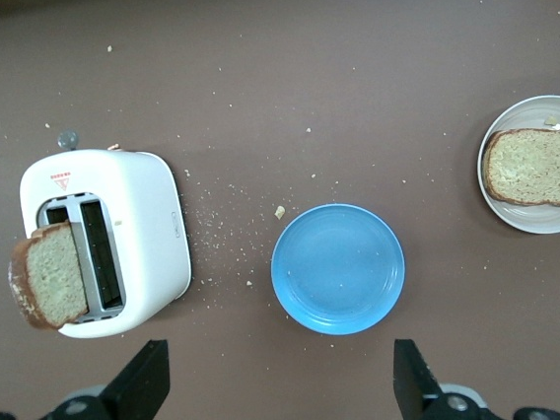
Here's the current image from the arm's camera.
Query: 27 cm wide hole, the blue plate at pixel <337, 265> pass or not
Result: Yes
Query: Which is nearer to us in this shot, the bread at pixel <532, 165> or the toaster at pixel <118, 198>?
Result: The toaster
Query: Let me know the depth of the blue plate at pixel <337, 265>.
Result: Approx. 58.4 cm
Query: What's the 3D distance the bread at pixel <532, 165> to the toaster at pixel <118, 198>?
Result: Approx. 55.3 cm
